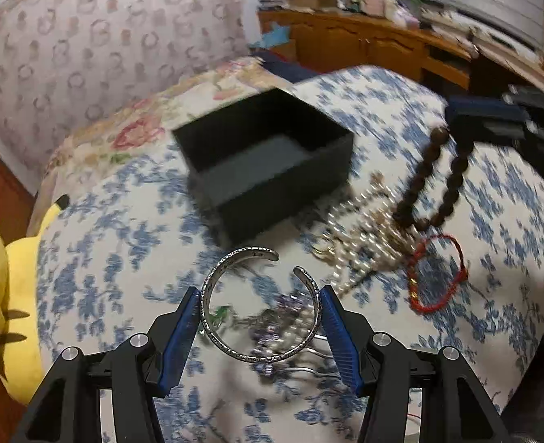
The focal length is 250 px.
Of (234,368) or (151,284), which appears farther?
(151,284)

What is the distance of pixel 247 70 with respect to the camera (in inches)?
44.91

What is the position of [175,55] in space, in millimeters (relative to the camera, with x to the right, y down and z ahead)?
(-758, -1343, 1580)

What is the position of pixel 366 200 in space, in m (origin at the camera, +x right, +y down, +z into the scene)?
(0.088, -0.020, 0.219)

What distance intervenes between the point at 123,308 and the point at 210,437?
13.2cm

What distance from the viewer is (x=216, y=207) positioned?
16.1 cm

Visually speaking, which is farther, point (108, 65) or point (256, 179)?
point (108, 65)

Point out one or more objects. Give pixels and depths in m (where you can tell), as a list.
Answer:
- black box (267, 163): 0.264 m
- open silver cuff bangle (256, 305)

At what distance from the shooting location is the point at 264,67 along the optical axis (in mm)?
1154

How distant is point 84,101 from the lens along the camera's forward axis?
1.350 m

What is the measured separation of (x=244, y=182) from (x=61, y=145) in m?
1.327

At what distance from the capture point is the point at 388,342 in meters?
0.072

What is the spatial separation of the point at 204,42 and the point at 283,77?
113.5cm

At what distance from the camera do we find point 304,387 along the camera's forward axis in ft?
0.454

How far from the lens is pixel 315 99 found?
0.337 m

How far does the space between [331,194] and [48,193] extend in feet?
3.674

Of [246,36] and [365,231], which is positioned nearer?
[365,231]

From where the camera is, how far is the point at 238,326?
0.553ft
